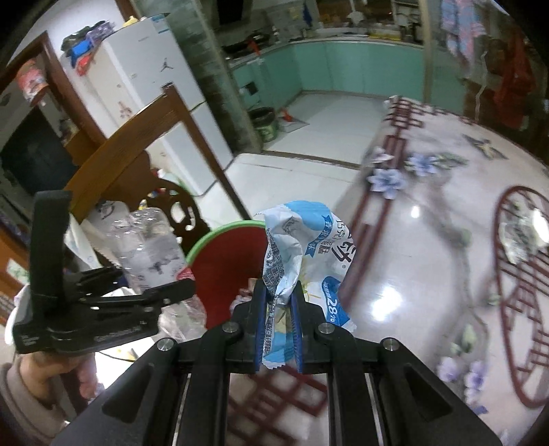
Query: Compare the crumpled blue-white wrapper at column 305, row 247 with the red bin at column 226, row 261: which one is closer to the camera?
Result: crumpled blue-white wrapper
